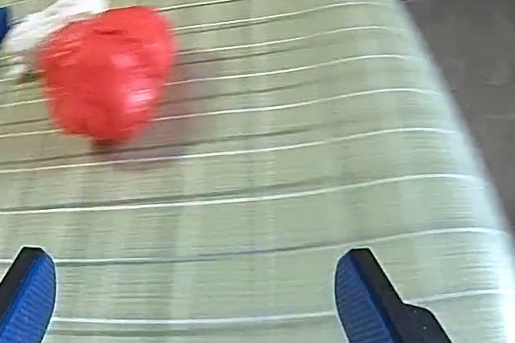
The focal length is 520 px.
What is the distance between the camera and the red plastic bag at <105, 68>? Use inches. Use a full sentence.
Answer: From the viewpoint of this photo, the red plastic bag at <105, 68> is 11.1 inches away.
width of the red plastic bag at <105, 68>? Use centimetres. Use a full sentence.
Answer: The width of the red plastic bag at <105, 68> is 8.1 centimetres.
